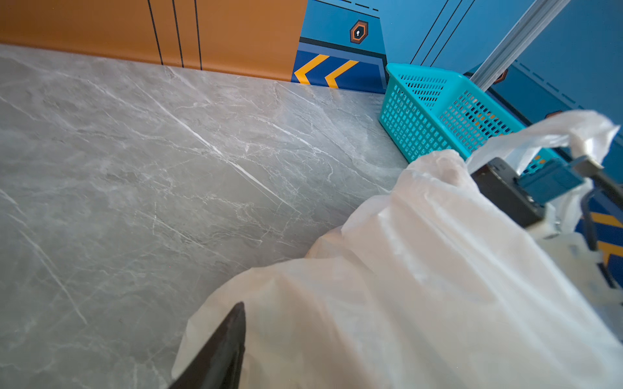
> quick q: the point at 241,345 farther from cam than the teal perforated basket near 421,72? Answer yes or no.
no
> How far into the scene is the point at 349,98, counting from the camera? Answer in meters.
The depth is 0.545 m.
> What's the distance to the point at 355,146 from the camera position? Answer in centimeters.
The point at 355,146 sits about 44.5 cm away.
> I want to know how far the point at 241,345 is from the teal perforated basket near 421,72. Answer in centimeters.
57.4 cm
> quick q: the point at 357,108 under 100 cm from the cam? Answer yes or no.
yes
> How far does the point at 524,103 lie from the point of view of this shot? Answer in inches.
23.7 in, roughly.
